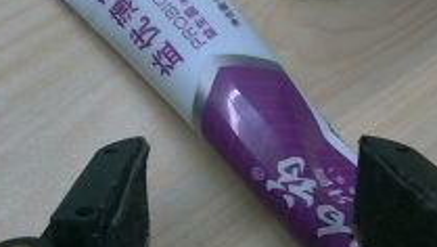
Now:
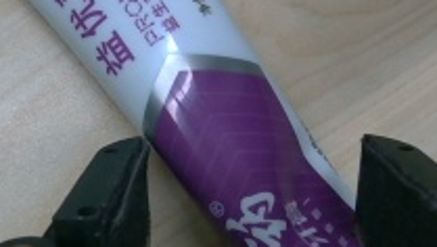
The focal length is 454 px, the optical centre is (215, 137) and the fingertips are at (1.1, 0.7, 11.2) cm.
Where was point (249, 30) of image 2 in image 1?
[273, 45]
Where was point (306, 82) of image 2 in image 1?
[322, 84]
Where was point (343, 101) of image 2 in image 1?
[355, 98]
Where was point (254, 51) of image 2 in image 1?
[276, 55]
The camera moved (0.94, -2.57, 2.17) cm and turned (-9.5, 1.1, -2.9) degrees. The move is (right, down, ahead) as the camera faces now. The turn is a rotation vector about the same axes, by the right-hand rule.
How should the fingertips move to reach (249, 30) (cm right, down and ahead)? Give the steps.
In image 1: (273, 45)
Lens distortion: small
With the camera's turn undone = (273, 45) rotated by (9.5, -1.1, 2.9) degrees = (274, -33)
Parallax in y = -33 - 30 = -63 px
Pixels from centre = -33 - 137 = -170 px
Depth = (focal length * move down - pixels from centre * move ahead) / parallax = (454 * (-2.57) - (-170) * 2.17) / (-63) = (-1166.78 - (-368.9)) / (-63) = -797.88 / (-63) = 12.7 cm
Right of the camera = (x - centre x) * depth / focal length = (249 - 215) * 12.7 / 454 = 1.0 cm
Down from the camera = (y - centre y) * depth / focal length = (30 - 137) * 12.7 / 454 = -3.0 cm
Offset = (right, down, depth) - fingertips = (1.0, -3.0, 12.7) - (1.1, 0.7, 11.2) = (-0.1, -3.7, 1.5) cm
Is that point where the fingertips would close? no
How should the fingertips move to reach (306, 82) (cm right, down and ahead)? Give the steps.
In image 1: (322, 84)
Lens distortion: small
With the camera's turn undone = (322, 84) rotated by (9.5, -1.1, 2.9) degrees = (321, 11)
Parallax in y = 11 - 82 = -71 px
Pixels from centre = 11 - 137 = -126 px
Depth = (focal length * move down - pixels from centre * move ahead) / parallax = (454 * (-2.57) - (-126) * 2.17) / (-71) = (-1166.78 - (-273.42)) / (-71) = -893.36 / (-71) = 12.6 cm
Right of the camera = (x - centre x) * depth / focal length = (306 - 215) * 12.6 / 454 = 2.5 cm
Down from the camera = (y - centre y) * depth / focal length = (82 - 137) * 12.6 / 454 = -1.5 cm
Offset = (right, down, depth) - fingertips = (2.5, -1.5, 12.6) - (1.1, 0.7, 11.2) = (1.4, -2.2, 1.4) cm
Is that point where the fingertips would close? no
